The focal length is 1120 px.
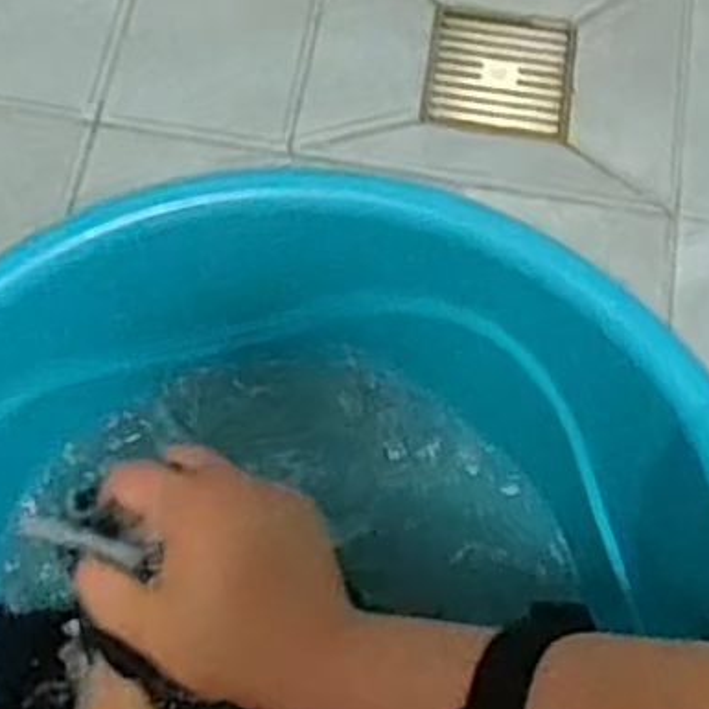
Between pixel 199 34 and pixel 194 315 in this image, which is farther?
pixel 199 34

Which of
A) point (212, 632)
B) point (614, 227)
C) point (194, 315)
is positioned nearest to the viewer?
point (212, 632)

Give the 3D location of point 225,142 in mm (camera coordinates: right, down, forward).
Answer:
(-90, -147, 770)

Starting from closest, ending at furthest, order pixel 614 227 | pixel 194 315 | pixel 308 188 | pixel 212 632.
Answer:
pixel 212 632
pixel 308 188
pixel 194 315
pixel 614 227

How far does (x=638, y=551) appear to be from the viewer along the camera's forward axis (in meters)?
0.605

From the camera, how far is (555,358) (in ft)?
1.900

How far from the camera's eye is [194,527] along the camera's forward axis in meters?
0.444

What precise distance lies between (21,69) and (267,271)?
30.5cm

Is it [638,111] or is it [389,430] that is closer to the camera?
[389,430]

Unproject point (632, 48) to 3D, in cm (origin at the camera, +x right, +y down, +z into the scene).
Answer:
(20.0, -22.1, 81.0)

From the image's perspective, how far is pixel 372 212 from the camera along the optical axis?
0.570 metres

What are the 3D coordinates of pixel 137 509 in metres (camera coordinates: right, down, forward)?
(-0.087, 0.062, 0.452)

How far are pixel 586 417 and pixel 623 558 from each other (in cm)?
8.3

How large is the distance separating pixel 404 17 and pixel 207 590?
1.682 feet

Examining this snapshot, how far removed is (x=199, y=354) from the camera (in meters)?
0.656

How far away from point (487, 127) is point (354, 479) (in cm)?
27.5

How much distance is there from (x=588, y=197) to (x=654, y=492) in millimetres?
270

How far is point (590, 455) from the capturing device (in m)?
0.609

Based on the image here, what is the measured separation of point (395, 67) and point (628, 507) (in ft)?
1.210

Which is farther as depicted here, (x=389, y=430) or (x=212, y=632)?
(x=389, y=430)

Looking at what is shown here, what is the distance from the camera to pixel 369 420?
26.79 inches

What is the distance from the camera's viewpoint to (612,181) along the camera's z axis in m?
0.775

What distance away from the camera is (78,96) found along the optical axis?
777 millimetres
